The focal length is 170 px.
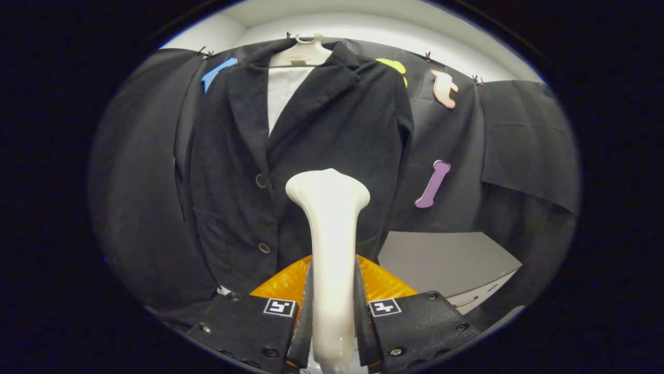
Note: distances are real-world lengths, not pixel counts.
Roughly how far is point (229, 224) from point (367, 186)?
0.236 m

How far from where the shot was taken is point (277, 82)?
8.09 inches

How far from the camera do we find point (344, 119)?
0.225m

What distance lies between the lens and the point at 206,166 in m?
0.212

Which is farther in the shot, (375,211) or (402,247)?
(402,247)

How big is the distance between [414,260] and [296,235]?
0.294 meters

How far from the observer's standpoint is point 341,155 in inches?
9.15

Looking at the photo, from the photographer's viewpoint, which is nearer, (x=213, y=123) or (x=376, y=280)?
(x=376, y=280)

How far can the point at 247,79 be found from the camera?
18.6cm

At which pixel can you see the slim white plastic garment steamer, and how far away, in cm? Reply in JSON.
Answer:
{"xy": [329, 244], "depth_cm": 12.1}

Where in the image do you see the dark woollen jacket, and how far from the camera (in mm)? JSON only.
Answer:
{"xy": [291, 155], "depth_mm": 226}

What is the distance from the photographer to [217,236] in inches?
9.14

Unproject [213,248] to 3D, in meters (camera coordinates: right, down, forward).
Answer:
(-0.235, 0.129, 0.234)

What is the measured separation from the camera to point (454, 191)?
2.487 feet

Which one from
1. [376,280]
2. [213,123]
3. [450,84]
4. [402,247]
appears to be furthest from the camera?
[450,84]

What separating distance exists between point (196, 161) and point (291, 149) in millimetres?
182

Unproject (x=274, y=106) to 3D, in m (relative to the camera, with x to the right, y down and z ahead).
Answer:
(-0.095, -0.146, 0.214)

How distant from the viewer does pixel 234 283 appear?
0.243 meters

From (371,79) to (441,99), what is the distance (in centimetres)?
68.6
